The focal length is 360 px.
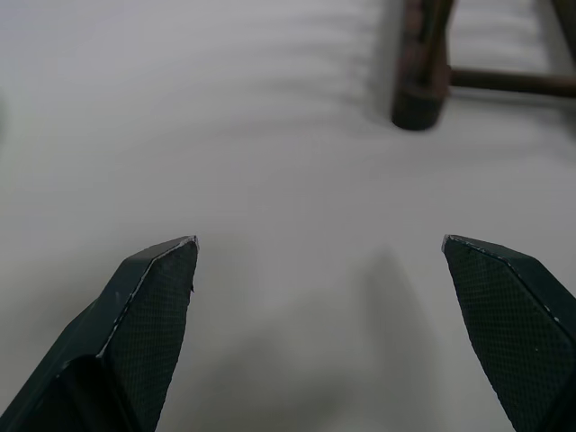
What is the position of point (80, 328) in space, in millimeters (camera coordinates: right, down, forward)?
(-36, 19, 60)

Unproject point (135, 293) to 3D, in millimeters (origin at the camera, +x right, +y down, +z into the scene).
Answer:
(-28, 14, 66)

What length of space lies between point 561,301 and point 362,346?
0.065 meters

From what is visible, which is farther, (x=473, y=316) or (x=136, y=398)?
(x=473, y=316)

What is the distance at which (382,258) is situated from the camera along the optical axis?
139 millimetres

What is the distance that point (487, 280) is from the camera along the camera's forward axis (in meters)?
0.081

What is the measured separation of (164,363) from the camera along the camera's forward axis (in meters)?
0.075

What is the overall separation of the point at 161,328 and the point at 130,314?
1.3 centimetres

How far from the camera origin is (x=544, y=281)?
0.069m

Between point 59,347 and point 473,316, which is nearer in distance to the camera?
point 59,347

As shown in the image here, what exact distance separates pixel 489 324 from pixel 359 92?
0.150 metres

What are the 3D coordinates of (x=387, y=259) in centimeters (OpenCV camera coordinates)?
(3.9, 1.7, 13.9)

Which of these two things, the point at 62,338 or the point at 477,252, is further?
the point at 477,252

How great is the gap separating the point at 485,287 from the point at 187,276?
74 mm

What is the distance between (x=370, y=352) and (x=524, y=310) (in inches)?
2.27

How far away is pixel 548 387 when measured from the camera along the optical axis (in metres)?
0.062

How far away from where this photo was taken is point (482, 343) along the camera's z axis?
0.082 meters

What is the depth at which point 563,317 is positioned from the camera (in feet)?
0.201

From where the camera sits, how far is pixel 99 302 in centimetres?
6.5

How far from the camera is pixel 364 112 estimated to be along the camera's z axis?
0.614 feet
